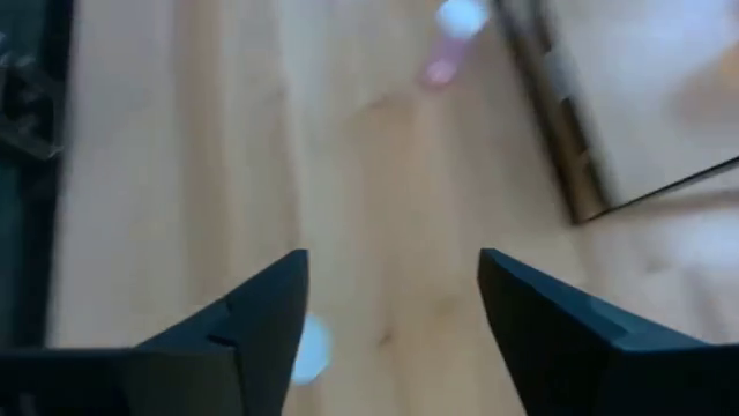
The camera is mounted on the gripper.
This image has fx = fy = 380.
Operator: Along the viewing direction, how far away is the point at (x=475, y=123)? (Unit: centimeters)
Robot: 27.2
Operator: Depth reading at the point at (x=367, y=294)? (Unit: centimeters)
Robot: 22.9
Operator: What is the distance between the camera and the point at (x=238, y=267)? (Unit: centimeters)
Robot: 22.5
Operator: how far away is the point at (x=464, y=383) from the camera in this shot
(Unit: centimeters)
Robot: 22.0
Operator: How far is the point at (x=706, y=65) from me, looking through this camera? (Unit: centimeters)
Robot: 25.1
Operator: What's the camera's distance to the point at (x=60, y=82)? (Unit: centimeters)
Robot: 24.4
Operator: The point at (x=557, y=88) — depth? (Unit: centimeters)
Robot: 24.3
